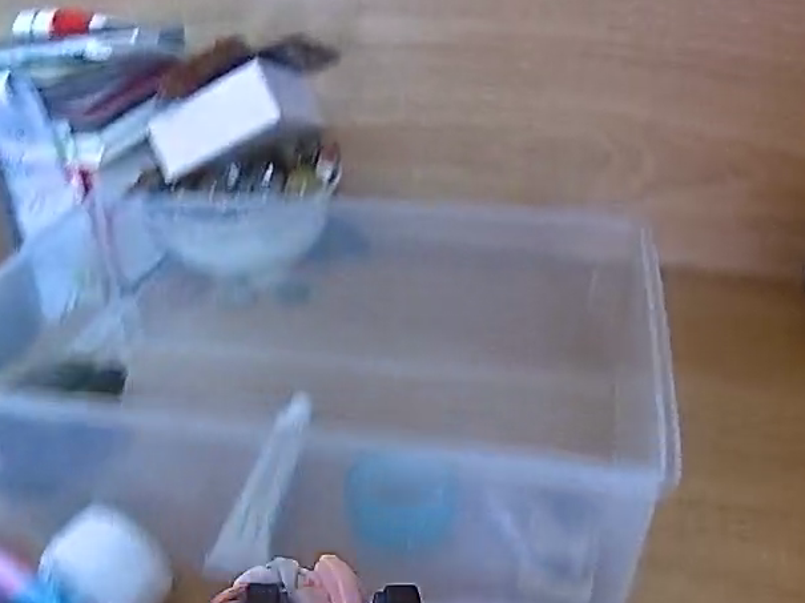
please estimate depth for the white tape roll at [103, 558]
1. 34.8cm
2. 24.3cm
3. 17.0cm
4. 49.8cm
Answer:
2
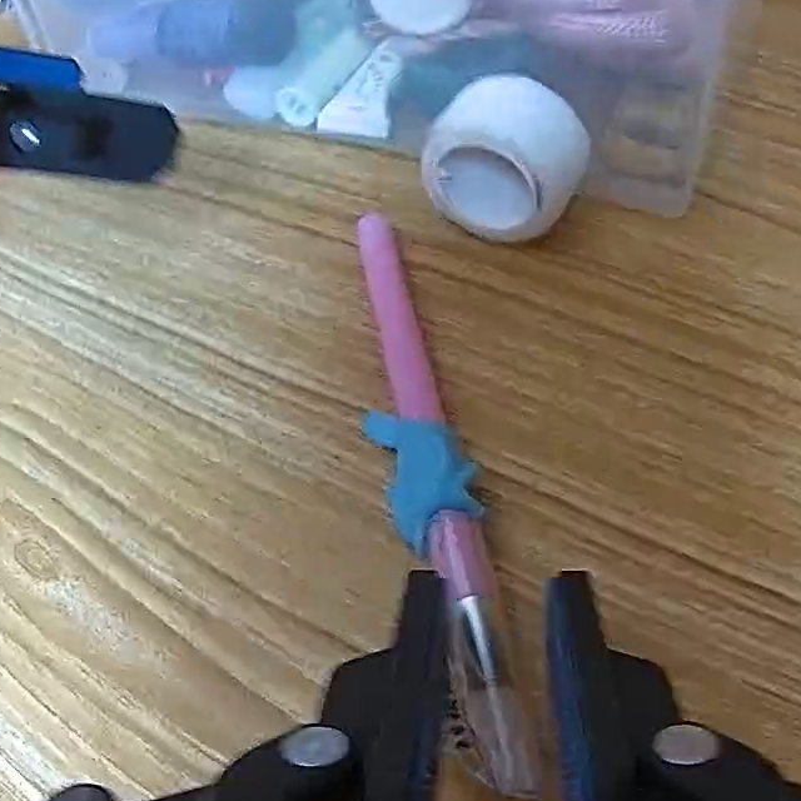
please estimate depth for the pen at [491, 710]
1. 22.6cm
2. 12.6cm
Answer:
2
